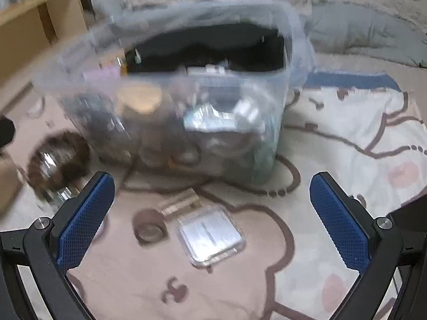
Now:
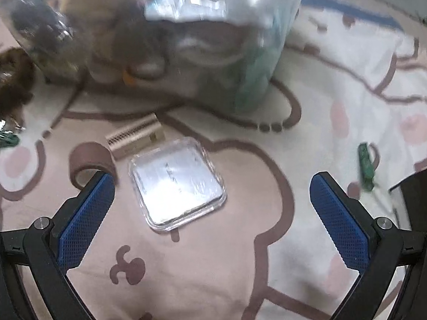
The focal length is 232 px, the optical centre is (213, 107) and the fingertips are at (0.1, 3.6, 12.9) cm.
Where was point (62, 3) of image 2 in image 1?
[117, 108]
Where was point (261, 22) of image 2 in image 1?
[259, 128]
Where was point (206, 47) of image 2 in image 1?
[225, 145]
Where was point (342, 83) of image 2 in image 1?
[335, 151]
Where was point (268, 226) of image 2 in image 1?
[276, 260]
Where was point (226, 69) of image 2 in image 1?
[241, 156]
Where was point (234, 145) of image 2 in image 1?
[251, 208]
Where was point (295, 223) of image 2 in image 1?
[296, 257]
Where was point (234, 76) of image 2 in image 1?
[248, 159]
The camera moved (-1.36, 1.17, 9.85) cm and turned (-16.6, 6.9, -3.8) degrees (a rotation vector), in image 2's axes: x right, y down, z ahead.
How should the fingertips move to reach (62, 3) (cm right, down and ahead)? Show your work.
Same point in image 1: (117, 108)
Lens distortion: too large to triangulate
Estimated depth ≈ 17.6 cm
Right of the camera ≈ -15.0 cm
Down from the camera ≈ -10.2 cm
Offset = (right, down, depth) − fingertips = (-15.0, -10.2, 17.6) − (0.1, 3.6, 12.9) = (-15.1, -13.8, 4.7) cm
Would closing now pinch that exact spot? no
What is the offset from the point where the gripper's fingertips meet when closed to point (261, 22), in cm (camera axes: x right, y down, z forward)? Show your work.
Same point in image 1: (259, 128)
Lens distortion: too large to triangulate
Estimated depth ≈ 14.7 cm
Right of the camera ≈ 3.2 cm
Down from the camera ≈ -5.7 cm
Offset = (right, down, depth) − fingertips = (3.2, -5.7, 14.7) − (0.1, 3.6, 12.9) = (3.1, -9.3, 1.8) cm
Would closing now pinch that exact spot? no
